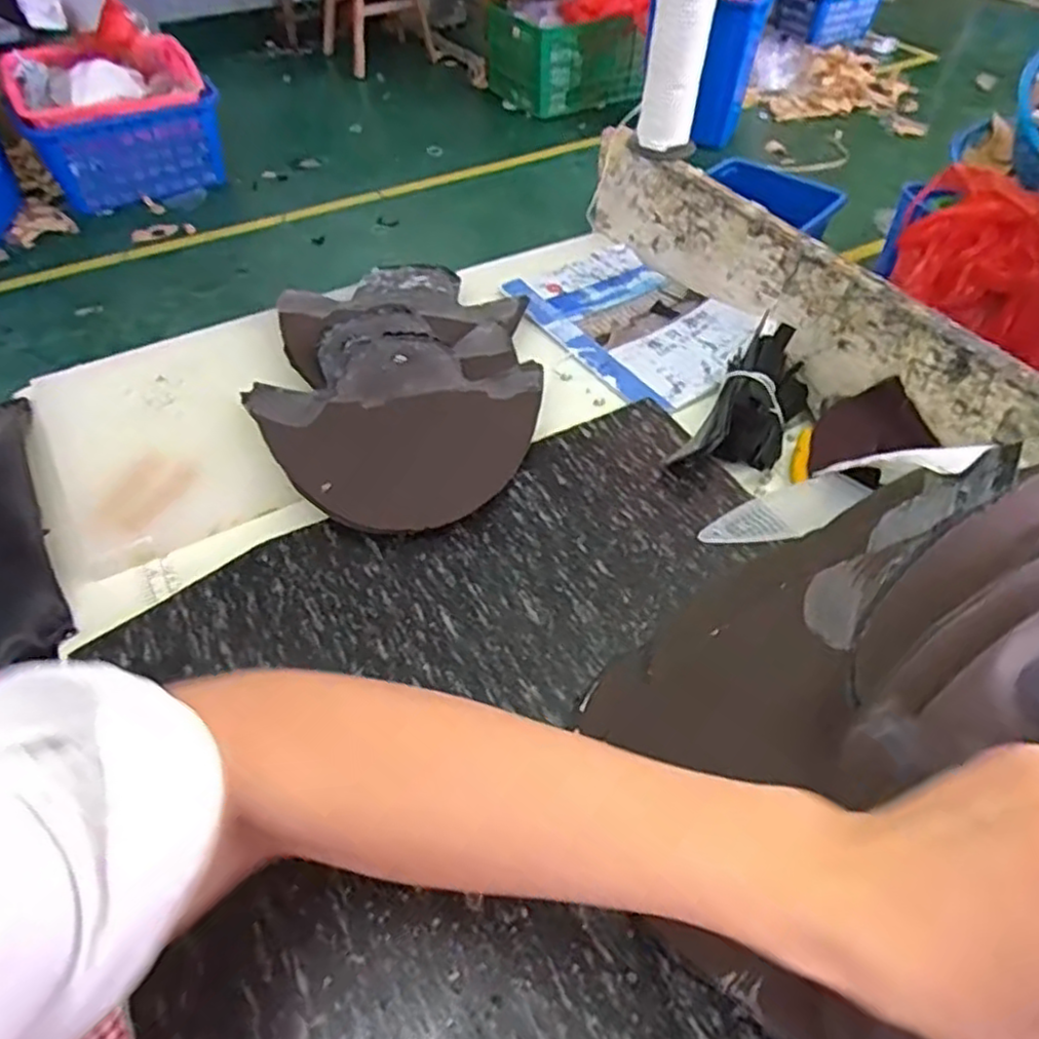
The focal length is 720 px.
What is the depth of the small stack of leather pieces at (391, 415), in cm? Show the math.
Edge pixels: (241, 398), (541, 398)
Actual size ~ 21.7 cm
Apparent size = 541 - 241 = 300 px
Depth = focal length * actual size / apparent size = 720 * 21.7 / 300 = 52.1 cm
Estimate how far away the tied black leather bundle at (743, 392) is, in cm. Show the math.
Edge pixels: (766, 316), (669, 469)
Actual size ~ 12.5 cm
Apparent size = sqrt((766 - 669)**2 + (469 - 316)**2) = 181 px
Depth = focal length * actual size / apparent size = 720 * 12.5 / 181 = 49.7 cm
